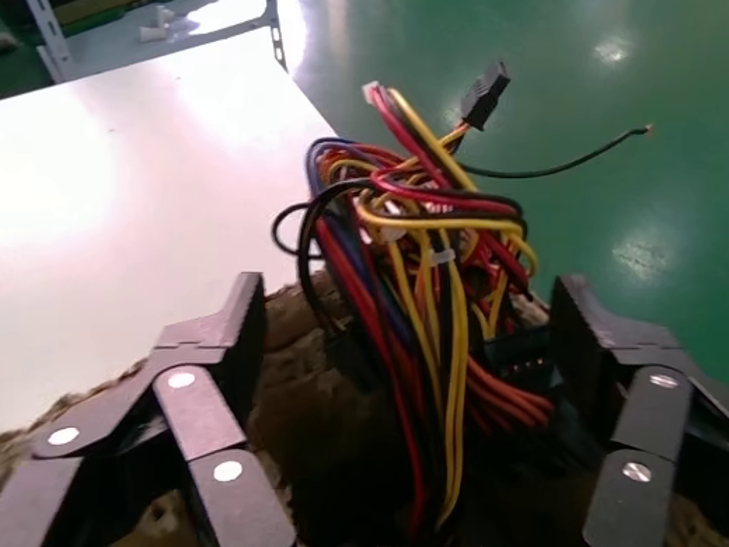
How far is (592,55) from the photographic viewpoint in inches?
80.67

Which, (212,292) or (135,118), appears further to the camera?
(135,118)

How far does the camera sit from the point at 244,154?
2.214 feet

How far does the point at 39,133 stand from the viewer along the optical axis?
2.339ft

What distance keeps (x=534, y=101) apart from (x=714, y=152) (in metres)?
0.527

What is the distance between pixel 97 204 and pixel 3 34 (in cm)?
183.7

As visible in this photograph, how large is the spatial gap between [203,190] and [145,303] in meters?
0.153

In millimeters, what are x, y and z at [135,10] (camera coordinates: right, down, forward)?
(-535, -614, 1423)

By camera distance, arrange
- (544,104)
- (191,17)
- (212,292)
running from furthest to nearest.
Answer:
(544,104), (191,17), (212,292)

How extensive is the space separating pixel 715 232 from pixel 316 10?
1604 millimetres

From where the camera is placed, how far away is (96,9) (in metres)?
1.366

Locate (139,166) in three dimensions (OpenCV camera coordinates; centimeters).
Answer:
(-24.6, -11.7, 66.8)

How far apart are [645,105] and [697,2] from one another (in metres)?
0.763

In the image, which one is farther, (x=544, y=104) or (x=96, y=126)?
(x=544, y=104)

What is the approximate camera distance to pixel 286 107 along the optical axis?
2.405 ft

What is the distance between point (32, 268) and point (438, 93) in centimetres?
157.1

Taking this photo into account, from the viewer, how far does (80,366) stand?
49.8 cm

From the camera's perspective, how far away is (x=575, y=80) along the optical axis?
1.953 m

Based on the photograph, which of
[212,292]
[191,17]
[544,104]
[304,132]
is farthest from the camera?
[544,104]

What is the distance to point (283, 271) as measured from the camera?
1.836ft

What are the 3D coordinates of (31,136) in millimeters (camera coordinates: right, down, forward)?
(-388, -159, 711)

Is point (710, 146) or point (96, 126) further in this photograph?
point (710, 146)

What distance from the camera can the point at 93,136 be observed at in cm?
70.7
